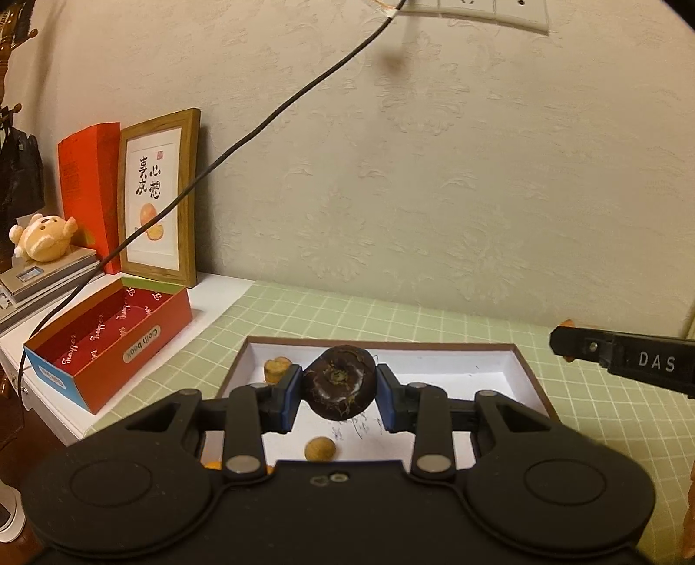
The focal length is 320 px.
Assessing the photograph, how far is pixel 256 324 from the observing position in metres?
0.474

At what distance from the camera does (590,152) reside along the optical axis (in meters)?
0.357

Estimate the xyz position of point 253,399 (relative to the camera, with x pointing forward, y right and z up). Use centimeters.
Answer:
(9.2, -2.7, -3.2)

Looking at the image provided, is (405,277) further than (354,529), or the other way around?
(405,277)

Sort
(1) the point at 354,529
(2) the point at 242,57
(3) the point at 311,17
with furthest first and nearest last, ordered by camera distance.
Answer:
(2) the point at 242,57 → (3) the point at 311,17 → (1) the point at 354,529

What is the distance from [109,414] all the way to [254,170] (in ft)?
1.497

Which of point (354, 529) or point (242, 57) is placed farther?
point (242, 57)

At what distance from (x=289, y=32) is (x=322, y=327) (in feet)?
1.635

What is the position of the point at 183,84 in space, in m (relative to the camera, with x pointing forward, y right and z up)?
(0.501, -0.322, 0.424)

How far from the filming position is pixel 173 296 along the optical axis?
16.85 inches

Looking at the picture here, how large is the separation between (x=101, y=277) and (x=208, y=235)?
0.313 metres

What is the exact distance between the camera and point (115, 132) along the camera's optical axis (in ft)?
1.784

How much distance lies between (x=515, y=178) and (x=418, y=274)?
227 millimetres

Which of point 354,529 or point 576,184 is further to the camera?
point 576,184

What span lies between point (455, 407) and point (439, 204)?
0.435 m

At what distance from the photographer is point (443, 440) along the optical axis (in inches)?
2.73

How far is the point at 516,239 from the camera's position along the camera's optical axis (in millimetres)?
458

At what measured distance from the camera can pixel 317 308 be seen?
0.514 m

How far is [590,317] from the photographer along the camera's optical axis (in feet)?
1.502

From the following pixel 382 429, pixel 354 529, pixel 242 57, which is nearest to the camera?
pixel 354 529

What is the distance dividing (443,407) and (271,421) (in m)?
0.056

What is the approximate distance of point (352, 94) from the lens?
43.9cm

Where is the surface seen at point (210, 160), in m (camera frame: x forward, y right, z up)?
(0.555, -0.254, 0.258)
